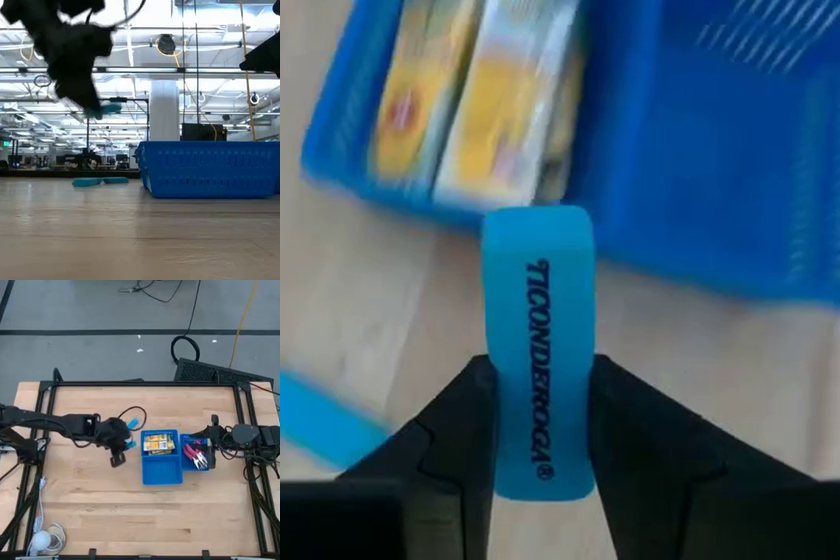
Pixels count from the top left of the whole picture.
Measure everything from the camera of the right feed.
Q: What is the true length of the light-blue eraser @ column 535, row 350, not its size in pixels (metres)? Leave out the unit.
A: 0.060
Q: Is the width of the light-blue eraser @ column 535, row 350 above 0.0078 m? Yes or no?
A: yes
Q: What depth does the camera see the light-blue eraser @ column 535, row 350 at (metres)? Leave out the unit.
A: 0.092
